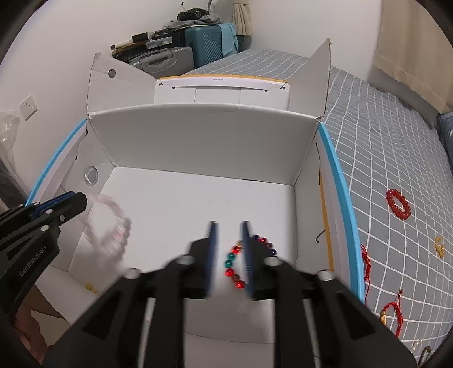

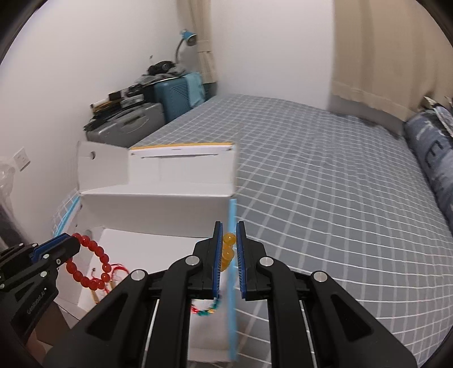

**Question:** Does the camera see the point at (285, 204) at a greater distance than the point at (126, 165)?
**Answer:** no

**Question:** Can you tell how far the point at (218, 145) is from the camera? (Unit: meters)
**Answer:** 0.495 meters

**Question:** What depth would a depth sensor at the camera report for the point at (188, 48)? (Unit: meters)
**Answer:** 1.033 meters

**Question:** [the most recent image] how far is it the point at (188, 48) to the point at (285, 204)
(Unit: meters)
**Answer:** 1.360 meters

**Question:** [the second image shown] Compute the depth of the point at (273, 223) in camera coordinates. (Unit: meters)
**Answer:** 0.375 meters

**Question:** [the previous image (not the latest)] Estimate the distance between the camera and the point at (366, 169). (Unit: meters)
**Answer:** 0.295 meters

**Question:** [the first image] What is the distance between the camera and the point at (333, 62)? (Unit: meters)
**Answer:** 0.751 meters

